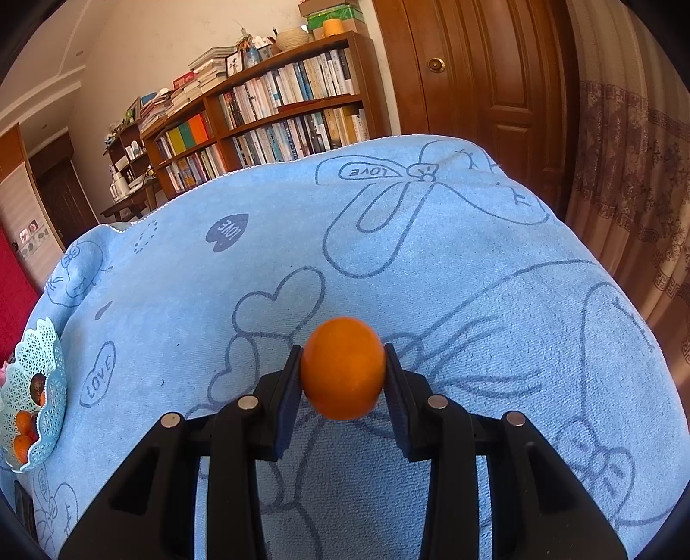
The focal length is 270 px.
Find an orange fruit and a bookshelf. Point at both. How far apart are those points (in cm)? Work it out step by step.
Orange fruit: pixel (343, 356), depth ≈ 9.6 cm
Bookshelf: pixel (370, 98), depth ≈ 83.1 cm
Gap in the image plane ≈ 74.5 cm
Depth gap = 83.1 - 9.6 = 73.5 cm
Distance = √(gap in the image plane² + depth gap²) = √(74.5² + 73.5²) = 104.7 cm
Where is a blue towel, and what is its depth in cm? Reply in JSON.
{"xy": [413, 236], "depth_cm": 21.1}
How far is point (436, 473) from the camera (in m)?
0.050
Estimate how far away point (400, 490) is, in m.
0.092
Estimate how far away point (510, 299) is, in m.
0.152
